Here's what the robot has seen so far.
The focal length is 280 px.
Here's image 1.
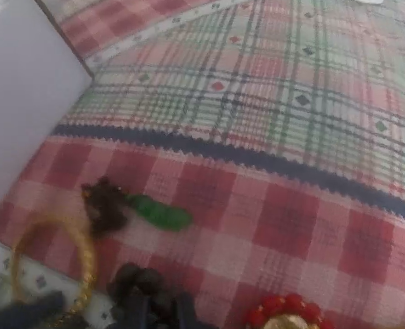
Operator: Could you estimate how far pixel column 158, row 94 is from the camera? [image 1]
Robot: about 178 millimetres
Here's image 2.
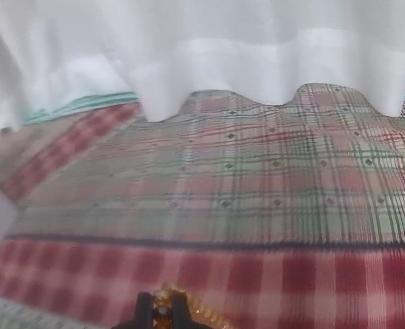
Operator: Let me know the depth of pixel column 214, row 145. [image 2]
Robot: about 342 millimetres
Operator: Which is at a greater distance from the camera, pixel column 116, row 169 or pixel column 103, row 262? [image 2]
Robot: pixel column 116, row 169
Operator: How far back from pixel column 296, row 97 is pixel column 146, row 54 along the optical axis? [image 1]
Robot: about 38 millimetres
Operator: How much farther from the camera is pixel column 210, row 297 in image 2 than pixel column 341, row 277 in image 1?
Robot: 93 millimetres
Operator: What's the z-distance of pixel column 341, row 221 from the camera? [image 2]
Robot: about 228 millimetres
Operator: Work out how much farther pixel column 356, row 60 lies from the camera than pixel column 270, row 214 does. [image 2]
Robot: about 69 millimetres
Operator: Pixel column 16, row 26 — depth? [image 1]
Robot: about 124 millimetres
